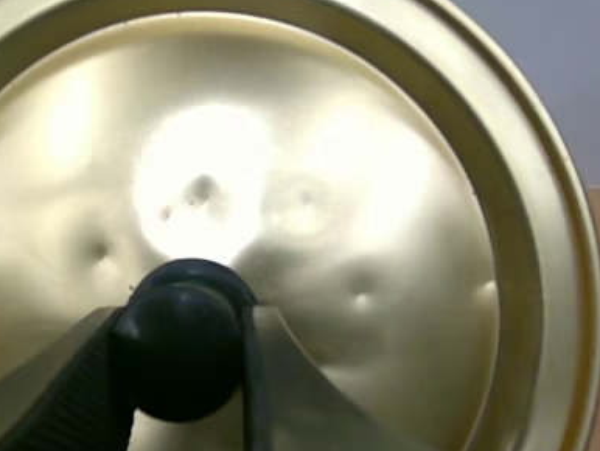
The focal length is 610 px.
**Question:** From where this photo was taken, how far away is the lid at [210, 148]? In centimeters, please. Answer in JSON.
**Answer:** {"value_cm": 15.3}

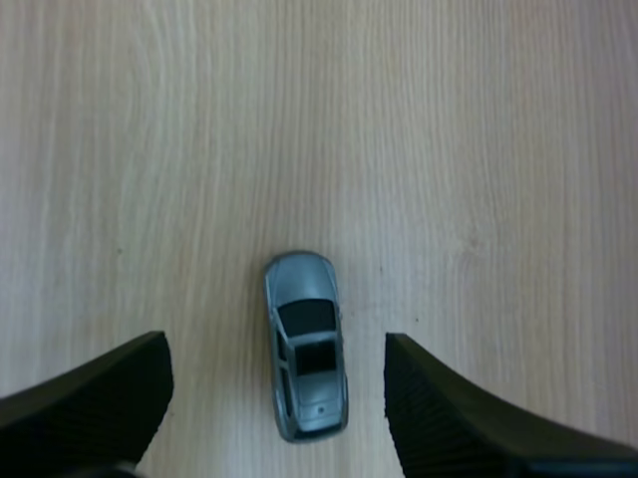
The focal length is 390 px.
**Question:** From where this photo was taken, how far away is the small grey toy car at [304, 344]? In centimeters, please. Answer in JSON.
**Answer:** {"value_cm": 13.0}

